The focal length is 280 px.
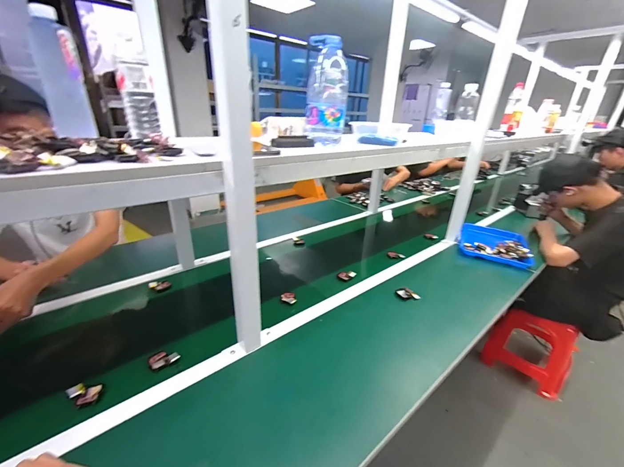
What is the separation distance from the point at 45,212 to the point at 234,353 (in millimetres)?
421

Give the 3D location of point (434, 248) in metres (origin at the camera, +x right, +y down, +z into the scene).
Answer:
(0.489, 0.059, 1.101)

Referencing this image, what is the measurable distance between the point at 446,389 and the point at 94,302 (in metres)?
1.126

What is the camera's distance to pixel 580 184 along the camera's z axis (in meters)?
1.046

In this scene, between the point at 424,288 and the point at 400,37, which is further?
the point at 400,37

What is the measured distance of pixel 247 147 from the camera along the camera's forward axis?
455 mm

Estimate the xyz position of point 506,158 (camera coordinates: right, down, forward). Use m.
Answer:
(1.644, -0.632, 2.327)

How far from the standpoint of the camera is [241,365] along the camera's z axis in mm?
567

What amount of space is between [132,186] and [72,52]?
1.037 feet

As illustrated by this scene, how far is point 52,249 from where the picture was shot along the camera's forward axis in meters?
0.986

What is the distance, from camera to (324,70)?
65.4 cm

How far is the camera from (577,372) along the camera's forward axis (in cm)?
148.1

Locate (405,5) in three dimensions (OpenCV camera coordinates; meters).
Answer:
(0.357, -0.871, 1.053)

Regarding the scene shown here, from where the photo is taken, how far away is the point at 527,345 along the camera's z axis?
1.505m

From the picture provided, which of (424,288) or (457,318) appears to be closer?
(457,318)

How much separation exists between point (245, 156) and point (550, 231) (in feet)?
4.186

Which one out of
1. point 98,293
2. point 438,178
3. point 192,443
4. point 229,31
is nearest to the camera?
point 229,31

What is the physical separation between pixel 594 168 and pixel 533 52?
1.430 meters

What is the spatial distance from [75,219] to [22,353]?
47.5cm

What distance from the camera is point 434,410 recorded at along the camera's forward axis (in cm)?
90.4

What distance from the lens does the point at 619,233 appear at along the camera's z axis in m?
0.958

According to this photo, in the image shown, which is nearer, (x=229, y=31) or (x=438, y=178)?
(x=229, y=31)

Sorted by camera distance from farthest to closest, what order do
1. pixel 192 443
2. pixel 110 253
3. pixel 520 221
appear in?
pixel 520 221
pixel 110 253
pixel 192 443
